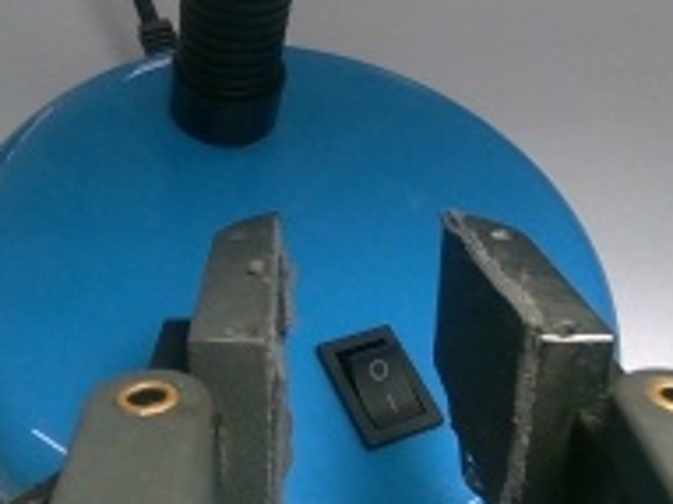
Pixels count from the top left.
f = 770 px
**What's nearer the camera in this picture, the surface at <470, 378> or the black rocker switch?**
surface at <470, 378>

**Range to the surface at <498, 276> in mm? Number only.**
85

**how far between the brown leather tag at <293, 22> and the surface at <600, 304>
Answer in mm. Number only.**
Not in this picture

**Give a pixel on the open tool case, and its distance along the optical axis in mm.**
No open tool case in this image

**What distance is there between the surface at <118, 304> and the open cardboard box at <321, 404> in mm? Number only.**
No open cardboard box visible

